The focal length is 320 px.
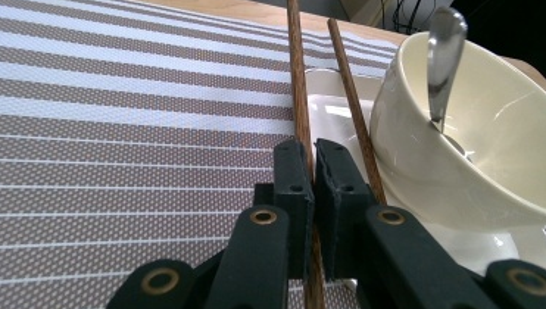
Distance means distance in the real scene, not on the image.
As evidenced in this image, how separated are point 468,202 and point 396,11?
164.5 centimetres

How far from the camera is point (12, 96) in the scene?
0.16m

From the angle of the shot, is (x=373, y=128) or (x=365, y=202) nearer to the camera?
(x=365, y=202)

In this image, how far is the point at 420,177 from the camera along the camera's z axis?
0.15 m

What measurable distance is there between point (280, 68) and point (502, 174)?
0.16 meters

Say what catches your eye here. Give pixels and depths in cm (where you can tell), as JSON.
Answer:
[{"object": "brown chopstick", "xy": [302, 83]}, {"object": "square plate", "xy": [331, 97], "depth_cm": 22.8}, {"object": "cream bowl", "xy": [479, 149], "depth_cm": 21.5}, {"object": "metal spoon", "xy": [440, 53]}]

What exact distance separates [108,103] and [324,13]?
5.240ft

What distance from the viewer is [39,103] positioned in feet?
0.52

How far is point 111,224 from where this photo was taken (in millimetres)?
137

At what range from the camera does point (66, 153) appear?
14.8 cm

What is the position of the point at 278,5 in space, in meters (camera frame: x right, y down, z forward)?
(0.028, -0.703, 1.484)

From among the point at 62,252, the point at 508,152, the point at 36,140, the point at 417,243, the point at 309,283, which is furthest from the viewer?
the point at 508,152

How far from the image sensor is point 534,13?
1.03 m

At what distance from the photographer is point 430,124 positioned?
13.2 cm

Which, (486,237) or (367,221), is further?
(486,237)

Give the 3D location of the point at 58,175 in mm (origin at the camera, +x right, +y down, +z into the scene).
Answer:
(-95, 9, 141)

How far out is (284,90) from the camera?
219 millimetres

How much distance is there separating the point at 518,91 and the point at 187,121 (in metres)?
0.20
